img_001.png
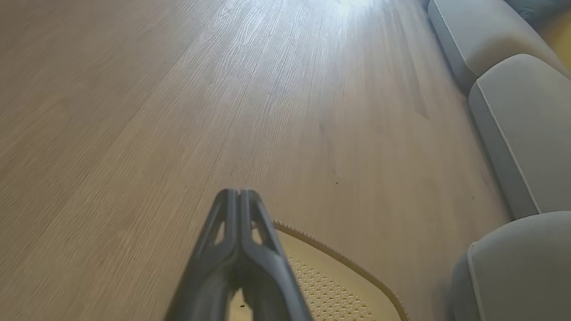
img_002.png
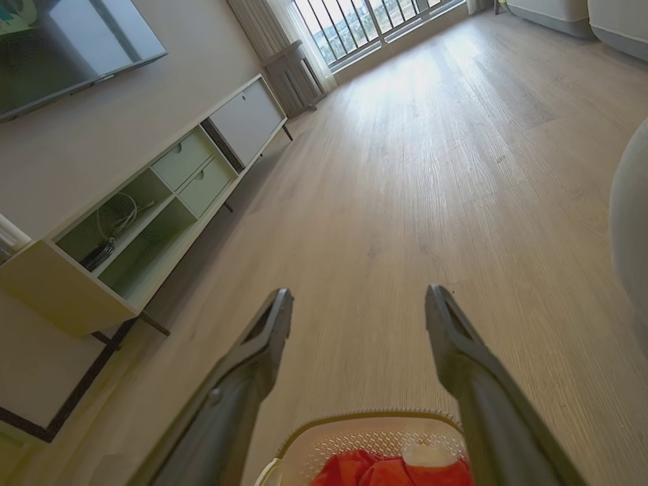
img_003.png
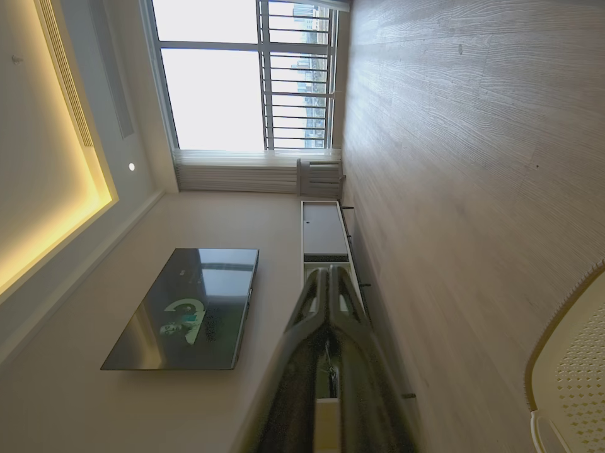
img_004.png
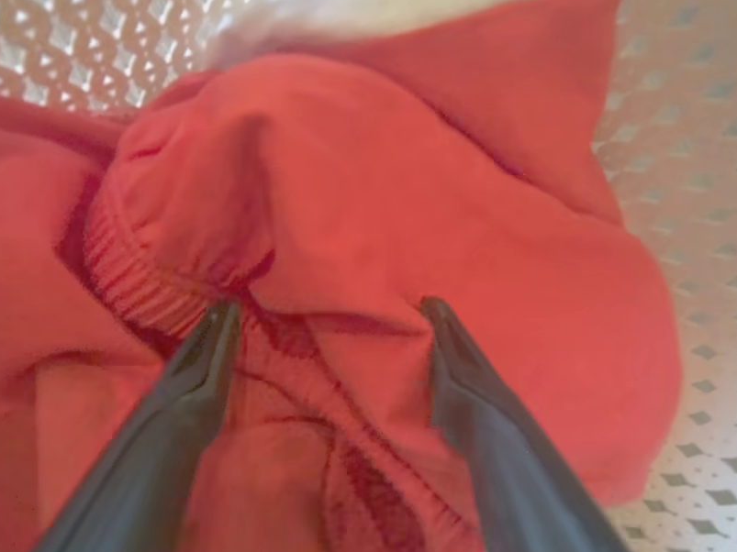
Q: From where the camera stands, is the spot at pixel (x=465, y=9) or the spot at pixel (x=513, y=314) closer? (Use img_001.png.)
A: spot at pixel (x=513, y=314)
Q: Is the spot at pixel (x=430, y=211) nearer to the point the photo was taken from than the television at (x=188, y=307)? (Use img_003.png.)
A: yes
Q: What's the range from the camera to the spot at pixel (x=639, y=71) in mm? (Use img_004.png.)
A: 139
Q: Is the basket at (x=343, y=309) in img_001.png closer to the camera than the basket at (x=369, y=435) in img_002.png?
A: no
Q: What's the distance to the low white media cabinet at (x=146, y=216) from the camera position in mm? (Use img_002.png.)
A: 1445
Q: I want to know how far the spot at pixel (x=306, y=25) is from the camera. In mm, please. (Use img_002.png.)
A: 3290
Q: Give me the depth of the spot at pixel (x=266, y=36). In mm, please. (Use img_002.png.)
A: 3154
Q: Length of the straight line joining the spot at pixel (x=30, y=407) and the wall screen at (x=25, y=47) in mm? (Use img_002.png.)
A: 1463
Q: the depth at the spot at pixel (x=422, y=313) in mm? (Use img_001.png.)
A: 777
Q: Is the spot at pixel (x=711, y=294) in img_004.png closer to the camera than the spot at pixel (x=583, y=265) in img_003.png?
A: yes
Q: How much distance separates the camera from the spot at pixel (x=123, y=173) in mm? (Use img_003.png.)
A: 3615
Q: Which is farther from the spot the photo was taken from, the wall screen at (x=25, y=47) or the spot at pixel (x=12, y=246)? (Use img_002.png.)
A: wall screen at (x=25, y=47)
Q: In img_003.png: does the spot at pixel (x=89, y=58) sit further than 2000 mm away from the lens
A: yes
